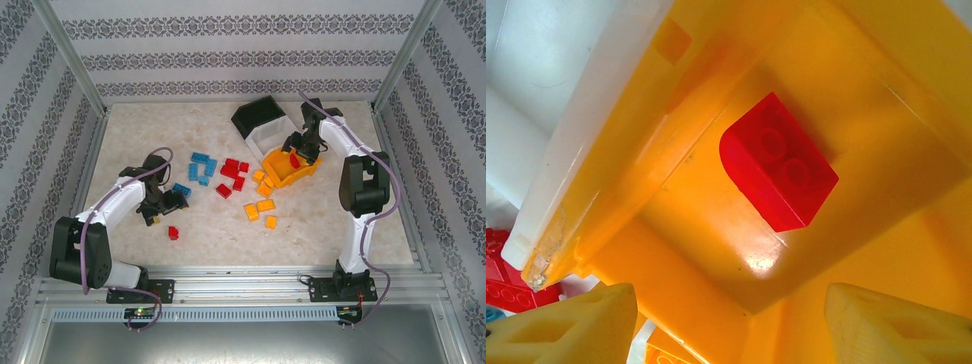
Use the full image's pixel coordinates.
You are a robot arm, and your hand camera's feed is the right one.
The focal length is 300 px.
Question: How do pixel (575, 160) and pixel (959, 203) compare, which is closer to the camera?
Answer: Pixel (575, 160)

Question: Find the depth of the red brick located at (778, 162). Use m.
Answer: 0.115 metres

Question: Which is nearer to the camera, would you say: pixel (857, 248) or pixel (549, 333)?
Answer: Pixel (549, 333)

